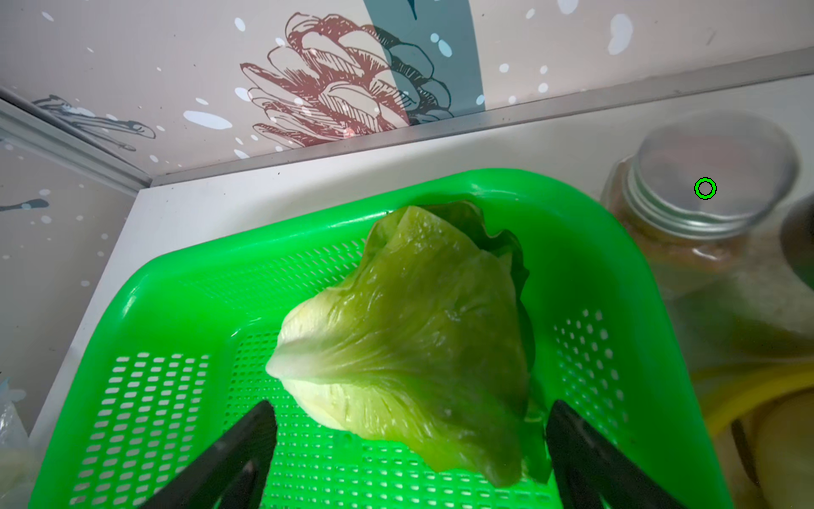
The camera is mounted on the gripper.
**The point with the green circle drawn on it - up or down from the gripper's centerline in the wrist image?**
Up.

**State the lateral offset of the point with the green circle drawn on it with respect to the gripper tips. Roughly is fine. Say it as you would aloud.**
Four inches right.

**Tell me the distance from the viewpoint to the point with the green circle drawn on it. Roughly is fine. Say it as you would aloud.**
Four inches.

